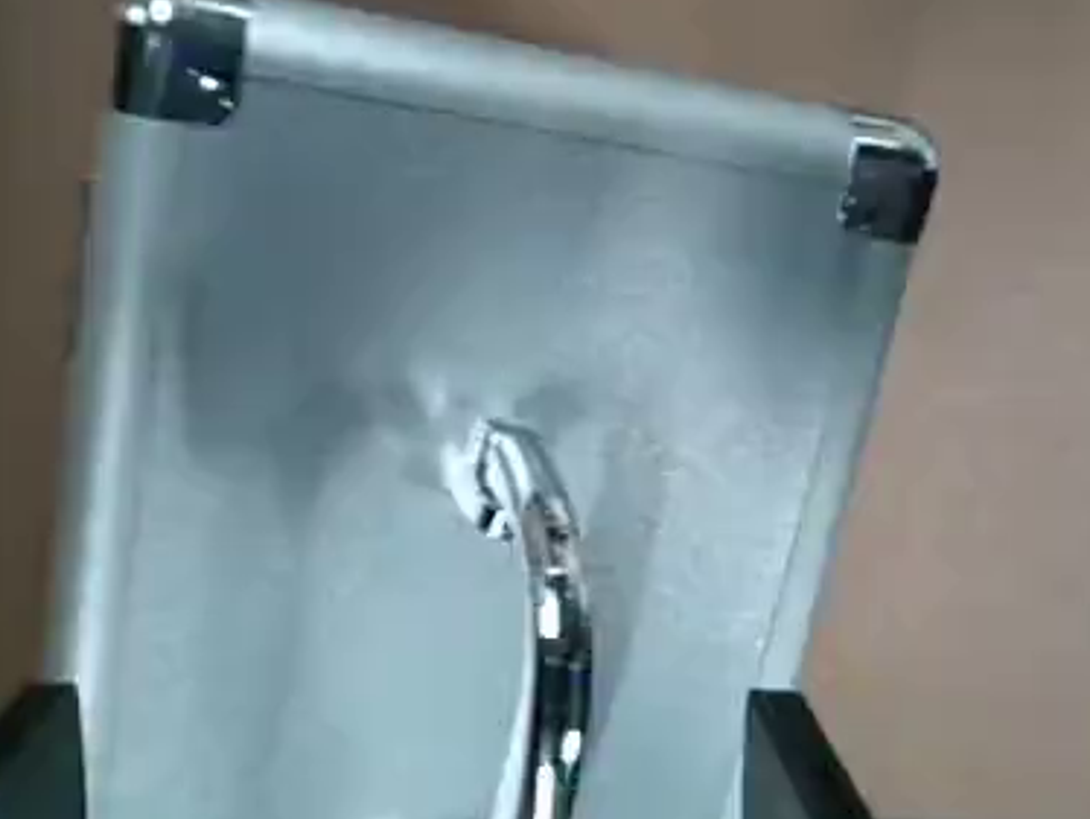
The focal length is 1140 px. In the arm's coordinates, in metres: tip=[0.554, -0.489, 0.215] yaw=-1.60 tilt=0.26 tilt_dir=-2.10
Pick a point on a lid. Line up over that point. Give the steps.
Lid: at (476, 470)
Where the gripper would land: (372, 543)
Error right in the picture ~ 0.019 m
Error up in the picture ~ 0.015 m
Picture right, in the arm's axes = (cos(yaw), sin(yaw)) = (cos(-1.60), sin(-1.60)) = (-0.029, -1.000)
Picture up, in the arm's axes = (-sin(yaw), cos(yaw)) = (1.000, -0.029)
Move = error right * picture right + error up * picture up = 0.019 * (-0.029, -1.000) + 0.015 * (1.000, -0.029) = (0.014, -0.019) m
Target = tip + move = (0.554, -0.489) + (0.014, -0.019) = (0.568, -0.508) m
Length of the move = sqrt(0.014**2 + (-0.019)**2) = 0.024 m
Lined up before moving (within 0.02 m)? 0.024 >= 0.02, so no
